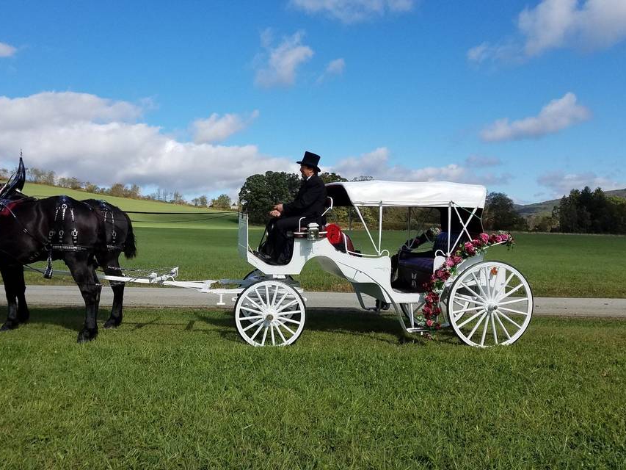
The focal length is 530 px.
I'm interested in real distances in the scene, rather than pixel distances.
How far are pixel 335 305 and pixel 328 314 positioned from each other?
3.82ft

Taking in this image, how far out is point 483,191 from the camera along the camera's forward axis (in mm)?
7497

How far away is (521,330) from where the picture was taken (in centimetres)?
703

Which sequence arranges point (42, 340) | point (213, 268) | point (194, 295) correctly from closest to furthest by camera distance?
1. point (42, 340)
2. point (194, 295)
3. point (213, 268)

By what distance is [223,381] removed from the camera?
16.2 ft

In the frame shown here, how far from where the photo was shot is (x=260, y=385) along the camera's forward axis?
4.86 m

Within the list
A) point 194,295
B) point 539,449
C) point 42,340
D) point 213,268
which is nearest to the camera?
point 539,449

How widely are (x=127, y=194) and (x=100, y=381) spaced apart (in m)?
62.2

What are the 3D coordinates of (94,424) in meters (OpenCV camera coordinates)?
(-1.64, 1.41, 4.00)

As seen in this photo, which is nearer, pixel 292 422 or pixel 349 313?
pixel 292 422

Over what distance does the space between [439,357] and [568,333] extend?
10.7 ft

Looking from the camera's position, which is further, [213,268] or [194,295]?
[213,268]

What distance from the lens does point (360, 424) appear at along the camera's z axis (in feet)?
13.4

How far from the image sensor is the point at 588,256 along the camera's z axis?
30313mm

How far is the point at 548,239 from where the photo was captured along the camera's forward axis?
50.0m

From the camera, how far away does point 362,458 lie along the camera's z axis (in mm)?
3571

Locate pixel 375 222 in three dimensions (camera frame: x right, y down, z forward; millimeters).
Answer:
(923, -179, 7920)

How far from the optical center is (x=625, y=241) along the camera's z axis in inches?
1954

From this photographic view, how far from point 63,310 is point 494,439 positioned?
8.25 meters

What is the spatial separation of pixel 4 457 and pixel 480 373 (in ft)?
13.5

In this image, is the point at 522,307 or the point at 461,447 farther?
the point at 522,307

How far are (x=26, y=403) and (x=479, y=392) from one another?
384 cm

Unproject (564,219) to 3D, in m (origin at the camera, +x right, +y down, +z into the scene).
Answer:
(30.59, -1.92, 65.06)
